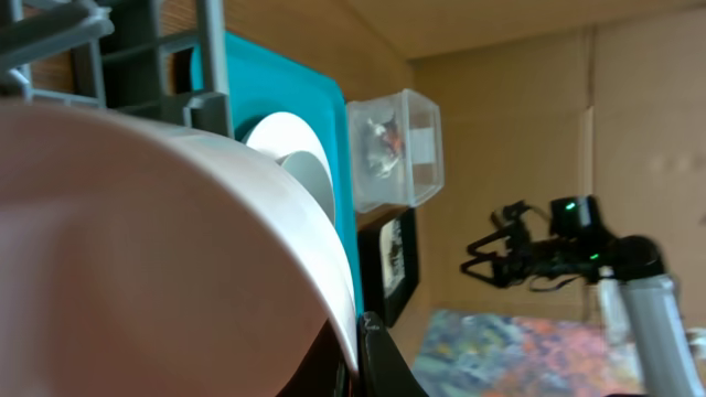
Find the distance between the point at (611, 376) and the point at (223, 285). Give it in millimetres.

1298 mm

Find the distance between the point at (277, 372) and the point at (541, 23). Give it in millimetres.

971 mm

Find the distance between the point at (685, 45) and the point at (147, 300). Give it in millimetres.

1215 mm

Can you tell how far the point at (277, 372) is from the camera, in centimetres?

12.1 cm

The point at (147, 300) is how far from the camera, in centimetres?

12.0 cm

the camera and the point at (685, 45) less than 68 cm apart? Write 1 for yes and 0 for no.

0

